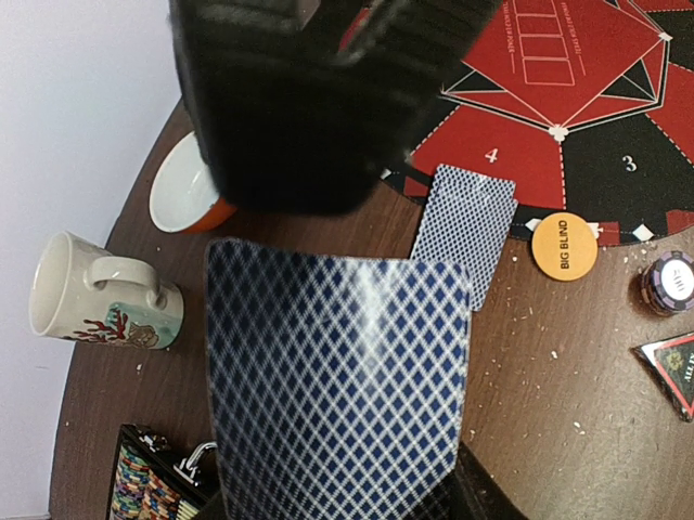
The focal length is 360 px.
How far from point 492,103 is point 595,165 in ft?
0.339

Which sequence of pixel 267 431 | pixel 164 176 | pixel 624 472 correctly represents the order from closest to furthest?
pixel 267 431 → pixel 624 472 → pixel 164 176

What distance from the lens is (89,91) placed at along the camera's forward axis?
1.177 ft

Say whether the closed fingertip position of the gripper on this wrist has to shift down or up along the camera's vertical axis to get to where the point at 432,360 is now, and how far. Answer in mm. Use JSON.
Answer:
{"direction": "up", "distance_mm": 34}

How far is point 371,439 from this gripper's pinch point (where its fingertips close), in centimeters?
2.9

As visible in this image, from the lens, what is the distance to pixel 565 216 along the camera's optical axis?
0.230 metres

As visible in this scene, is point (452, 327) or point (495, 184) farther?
point (495, 184)

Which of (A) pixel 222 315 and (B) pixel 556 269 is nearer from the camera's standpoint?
(A) pixel 222 315

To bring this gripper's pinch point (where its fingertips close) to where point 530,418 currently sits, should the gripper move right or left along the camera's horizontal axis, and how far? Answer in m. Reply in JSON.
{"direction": "right", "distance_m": 0.112}

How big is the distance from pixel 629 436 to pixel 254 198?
0.868ft

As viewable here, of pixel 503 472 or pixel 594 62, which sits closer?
pixel 503 472

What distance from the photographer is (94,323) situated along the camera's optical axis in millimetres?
242

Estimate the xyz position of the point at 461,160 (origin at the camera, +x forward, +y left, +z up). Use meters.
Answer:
(0.275, -0.083, 0.088)

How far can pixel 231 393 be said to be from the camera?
0.066 m

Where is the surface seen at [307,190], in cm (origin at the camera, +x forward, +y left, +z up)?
(3.5, 0.5, 0.8)

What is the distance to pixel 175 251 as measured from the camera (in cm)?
37.0

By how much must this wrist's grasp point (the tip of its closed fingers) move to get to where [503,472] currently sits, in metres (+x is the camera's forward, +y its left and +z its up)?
(0.109, -0.096, -0.081)

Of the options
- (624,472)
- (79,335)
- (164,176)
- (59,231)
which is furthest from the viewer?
(59,231)

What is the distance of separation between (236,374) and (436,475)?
0.049 m

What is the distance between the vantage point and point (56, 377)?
0.393 m

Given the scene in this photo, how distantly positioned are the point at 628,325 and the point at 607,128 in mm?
160

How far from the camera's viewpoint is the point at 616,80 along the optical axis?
241 mm

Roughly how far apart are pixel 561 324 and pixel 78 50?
60.9cm

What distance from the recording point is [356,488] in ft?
0.225

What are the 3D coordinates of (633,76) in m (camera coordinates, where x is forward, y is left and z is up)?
(0.236, -0.254, 0.179)

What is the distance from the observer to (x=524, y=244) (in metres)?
0.242
